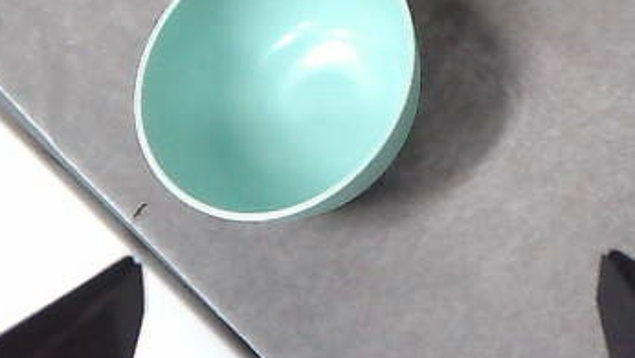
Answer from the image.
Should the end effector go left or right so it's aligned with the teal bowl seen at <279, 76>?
Left.
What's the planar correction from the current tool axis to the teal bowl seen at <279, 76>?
Left 0.042 metres, then down 0.063 metres.
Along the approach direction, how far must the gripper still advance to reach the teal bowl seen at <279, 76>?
0.251 metres.
